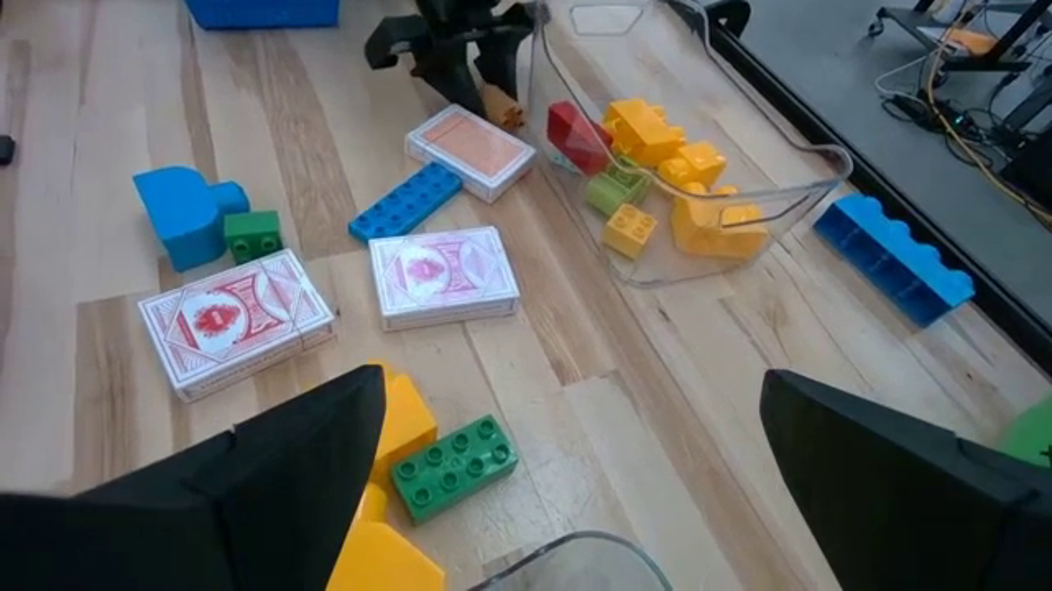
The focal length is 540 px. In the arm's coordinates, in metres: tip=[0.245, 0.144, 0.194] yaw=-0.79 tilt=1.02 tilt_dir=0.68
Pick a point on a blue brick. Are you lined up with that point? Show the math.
Blue brick: pixel (403, 207)
Going straight down, the gripper lands at: (482, 580)
Gap right in the picture ≈ -0.075 m
Gap up in the picture ≈ 0.247 m
Picture right, in the arm's axes = (cos(yaw), sin(yaw)) = (cos(-0.79), sin(-0.79)) = (0.704, -0.710)
Picture up, in the arm's axes = (-sin(yaw), cos(yaw)) = (0.710, 0.704)
Move = gap right × picture right + gap up × picture up = -0.075 × (0.704, -0.710) + 0.247 × (0.710, 0.704) = (0.123, 0.227) m
New position = tip + move = (0.245, 0.144) + (0.123, 0.227) = (0.368, 0.371) m
Distance to move = √(0.123² + 0.227²) = 0.258 m
Lined up (within 0.02 m)? 0.258 ≥ 0.02, so no
